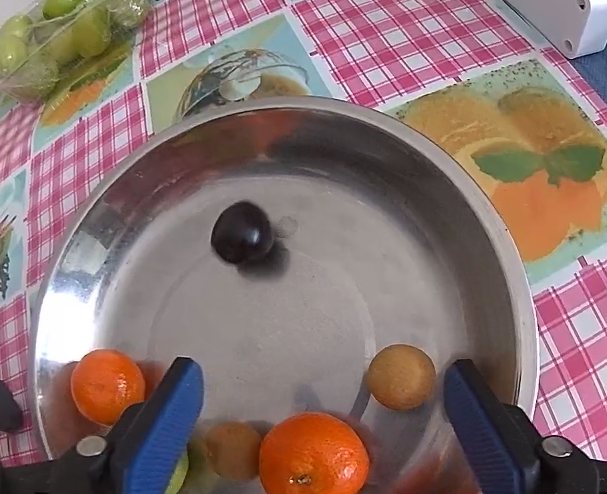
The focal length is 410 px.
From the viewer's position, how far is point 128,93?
0.916 ft

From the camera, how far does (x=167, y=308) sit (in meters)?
0.200

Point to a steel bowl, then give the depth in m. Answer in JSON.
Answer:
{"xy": [500, 250], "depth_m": 0.132}

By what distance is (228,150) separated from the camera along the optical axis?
205 millimetres

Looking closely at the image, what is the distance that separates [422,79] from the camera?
8.28 inches

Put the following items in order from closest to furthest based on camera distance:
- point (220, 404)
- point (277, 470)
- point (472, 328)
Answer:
point (277, 470)
point (472, 328)
point (220, 404)

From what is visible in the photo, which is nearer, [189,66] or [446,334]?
[446,334]

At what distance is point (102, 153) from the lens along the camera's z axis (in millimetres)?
263

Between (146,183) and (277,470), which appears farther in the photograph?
(146,183)

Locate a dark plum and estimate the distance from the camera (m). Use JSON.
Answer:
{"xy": [243, 237], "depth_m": 0.176}

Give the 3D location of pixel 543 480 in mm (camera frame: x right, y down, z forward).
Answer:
(45, 44, 59)

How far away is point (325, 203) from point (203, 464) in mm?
136

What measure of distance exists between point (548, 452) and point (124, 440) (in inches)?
3.46

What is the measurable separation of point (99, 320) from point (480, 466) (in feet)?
0.653

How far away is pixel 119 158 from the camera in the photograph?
0.254m

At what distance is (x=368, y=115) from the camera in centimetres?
16.9

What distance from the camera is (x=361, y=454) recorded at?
5.15 inches

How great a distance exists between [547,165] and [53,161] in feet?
1.106

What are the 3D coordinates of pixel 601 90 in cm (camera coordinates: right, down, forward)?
(16.9, -9.0, 17.7)
